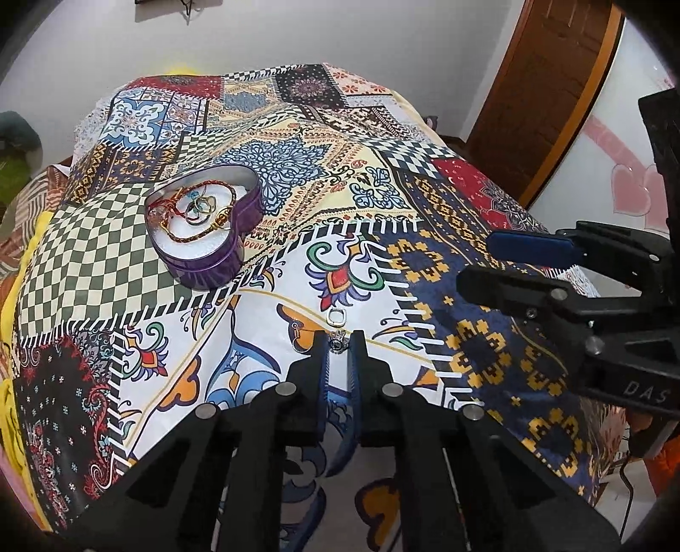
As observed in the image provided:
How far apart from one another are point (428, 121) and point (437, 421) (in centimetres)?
168.8

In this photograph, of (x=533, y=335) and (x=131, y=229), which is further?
(x=131, y=229)

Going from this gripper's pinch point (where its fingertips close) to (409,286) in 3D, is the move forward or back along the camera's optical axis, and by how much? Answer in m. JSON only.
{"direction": "forward", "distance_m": 0.020}

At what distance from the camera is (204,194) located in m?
0.186

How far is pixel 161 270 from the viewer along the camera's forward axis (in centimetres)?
17.1

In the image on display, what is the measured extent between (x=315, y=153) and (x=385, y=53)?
4.806ft

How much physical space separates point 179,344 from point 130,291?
0.228 ft

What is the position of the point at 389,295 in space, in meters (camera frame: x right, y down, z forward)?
(0.028, 0.012, 0.146)

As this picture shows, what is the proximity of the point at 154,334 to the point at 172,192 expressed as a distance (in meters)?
0.117

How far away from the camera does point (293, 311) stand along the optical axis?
5.19 inches

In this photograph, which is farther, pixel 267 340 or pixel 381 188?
pixel 381 188

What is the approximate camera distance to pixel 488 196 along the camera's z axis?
10.76 inches

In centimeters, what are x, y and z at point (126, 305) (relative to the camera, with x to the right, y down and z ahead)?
(-16.3, 2.4, 14.8)

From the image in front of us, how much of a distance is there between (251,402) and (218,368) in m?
0.065

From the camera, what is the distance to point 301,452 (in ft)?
0.290

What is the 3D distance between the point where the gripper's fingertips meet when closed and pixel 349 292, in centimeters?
2.8

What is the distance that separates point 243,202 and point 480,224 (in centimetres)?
22.0

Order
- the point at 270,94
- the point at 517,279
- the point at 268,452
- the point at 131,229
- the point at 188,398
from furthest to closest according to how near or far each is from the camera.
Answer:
the point at 270,94 > the point at 131,229 > the point at 188,398 > the point at 517,279 > the point at 268,452

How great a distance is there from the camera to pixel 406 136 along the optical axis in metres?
0.470

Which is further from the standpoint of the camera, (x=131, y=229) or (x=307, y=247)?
(x=131, y=229)

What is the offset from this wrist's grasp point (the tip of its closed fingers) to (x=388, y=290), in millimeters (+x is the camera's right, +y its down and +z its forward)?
(28, -25, 17)

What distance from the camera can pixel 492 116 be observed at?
1.490 meters

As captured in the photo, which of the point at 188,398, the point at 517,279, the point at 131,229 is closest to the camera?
the point at 517,279

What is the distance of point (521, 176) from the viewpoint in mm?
1416

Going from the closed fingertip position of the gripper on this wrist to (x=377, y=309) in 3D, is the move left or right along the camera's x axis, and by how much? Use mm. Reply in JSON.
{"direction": "right", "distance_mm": 20}

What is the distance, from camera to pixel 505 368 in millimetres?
117

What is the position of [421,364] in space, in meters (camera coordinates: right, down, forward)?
(0.040, 0.045, 0.120)
